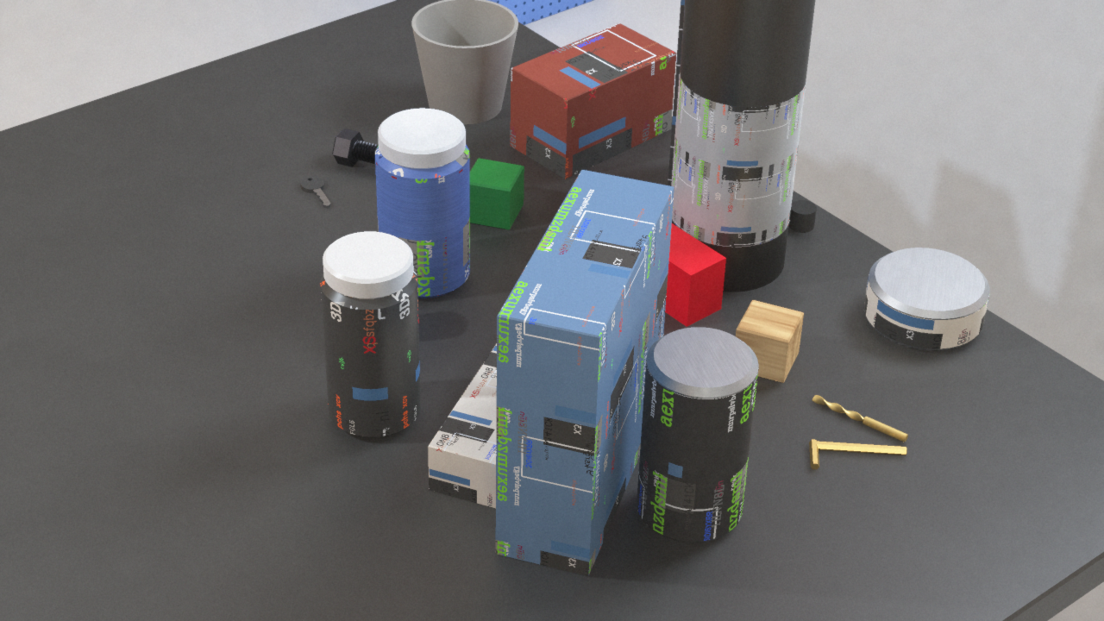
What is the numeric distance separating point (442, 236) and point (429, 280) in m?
0.037

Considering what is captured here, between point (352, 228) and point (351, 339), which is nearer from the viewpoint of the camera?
point (351, 339)

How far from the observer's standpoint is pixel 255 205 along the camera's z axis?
56.13 inches

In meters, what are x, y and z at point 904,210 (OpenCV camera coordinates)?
(0.361, -0.103, 1.896)

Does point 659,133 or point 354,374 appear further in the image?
point 659,133

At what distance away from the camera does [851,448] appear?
120.4cm

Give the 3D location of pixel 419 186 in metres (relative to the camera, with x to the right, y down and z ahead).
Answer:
(-0.091, -0.085, 1.270)

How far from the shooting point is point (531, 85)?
4.755 feet

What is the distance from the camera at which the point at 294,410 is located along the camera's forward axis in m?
1.228

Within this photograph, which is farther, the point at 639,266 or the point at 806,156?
the point at 806,156

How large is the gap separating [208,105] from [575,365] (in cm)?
63.9

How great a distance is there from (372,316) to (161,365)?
0.658 ft

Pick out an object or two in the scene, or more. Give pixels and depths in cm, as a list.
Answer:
- cap (802, 216): 140.3 cm

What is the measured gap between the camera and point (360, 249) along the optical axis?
115.6 centimetres

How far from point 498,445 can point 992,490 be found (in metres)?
0.333

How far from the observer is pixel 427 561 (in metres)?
1.117

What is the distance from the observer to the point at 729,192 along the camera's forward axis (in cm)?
129.7

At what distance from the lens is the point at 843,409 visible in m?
1.234
